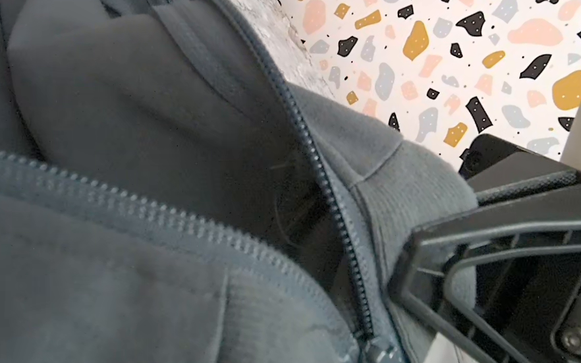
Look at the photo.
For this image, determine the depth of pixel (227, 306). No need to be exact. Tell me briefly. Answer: Somewhere near 3 inches.
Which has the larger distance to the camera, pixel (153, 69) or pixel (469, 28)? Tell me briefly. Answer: Probably pixel (469, 28).
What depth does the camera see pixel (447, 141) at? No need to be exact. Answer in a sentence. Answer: The depth is 29 inches.
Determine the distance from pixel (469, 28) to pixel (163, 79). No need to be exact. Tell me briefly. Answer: About 28 inches, straight-line.
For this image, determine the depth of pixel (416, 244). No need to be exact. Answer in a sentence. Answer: Pixel (416, 244) sits about 4 inches away.
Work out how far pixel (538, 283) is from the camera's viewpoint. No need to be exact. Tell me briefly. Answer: Maybe 5 inches.
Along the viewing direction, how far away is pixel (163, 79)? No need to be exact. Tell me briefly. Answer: Roughly 5 inches.
